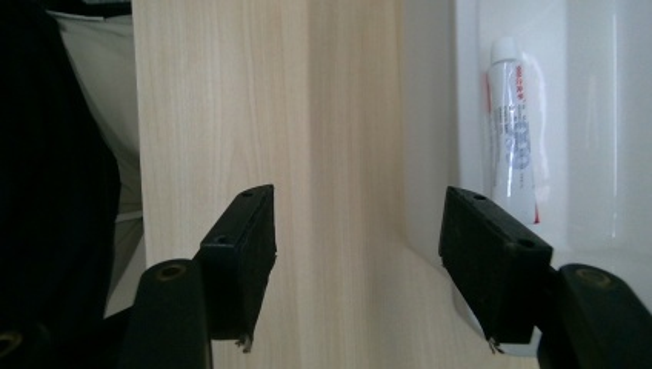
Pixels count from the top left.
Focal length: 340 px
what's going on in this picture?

a robot gripper's two black fingers are open above a light wooden surface, next to a white plastic container with a white tube inside.

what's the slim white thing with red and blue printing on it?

a squeeze tube

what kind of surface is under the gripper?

it's a pale surface with a wood grain look.

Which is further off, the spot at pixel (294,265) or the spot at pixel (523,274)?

That would be the spot at pixel (294,265).

